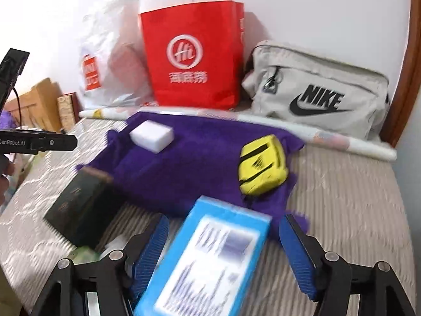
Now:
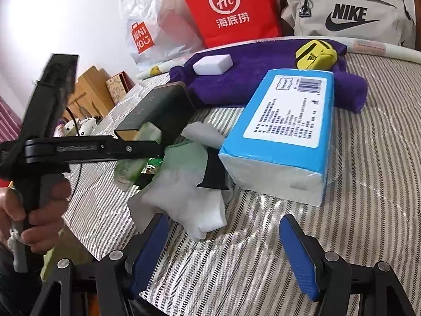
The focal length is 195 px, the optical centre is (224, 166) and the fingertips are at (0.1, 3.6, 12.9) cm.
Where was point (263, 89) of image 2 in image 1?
[184, 238]
